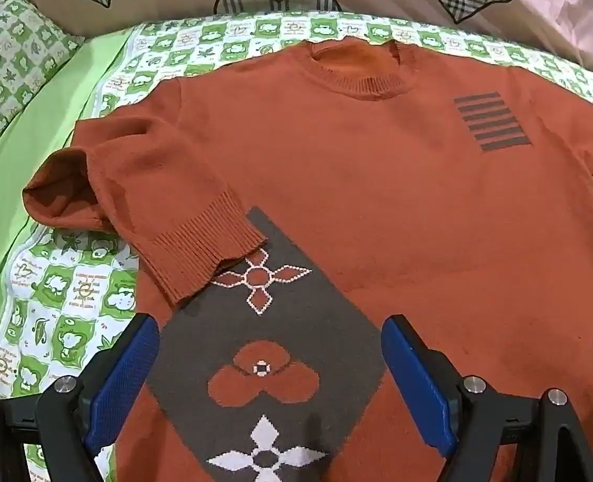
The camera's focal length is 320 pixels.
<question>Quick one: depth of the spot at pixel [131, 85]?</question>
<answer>The camera depth at the spot at pixel [131, 85] is 13.6 inches.</answer>
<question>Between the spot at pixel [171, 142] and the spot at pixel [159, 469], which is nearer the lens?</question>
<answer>Out of the spot at pixel [159, 469] and the spot at pixel [171, 142], closest to the camera is the spot at pixel [159, 469].</answer>
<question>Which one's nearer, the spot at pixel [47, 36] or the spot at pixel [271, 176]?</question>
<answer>Between the spot at pixel [47, 36] and the spot at pixel [271, 176], the one more in the foreground is the spot at pixel [271, 176].</answer>
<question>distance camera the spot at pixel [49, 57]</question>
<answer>In this image, the depth of the spot at pixel [49, 57] is roughly 15.3 inches.</answer>
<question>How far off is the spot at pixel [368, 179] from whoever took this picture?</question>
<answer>The image puts the spot at pixel [368, 179] at a depth of 10.0 inches.</answer>
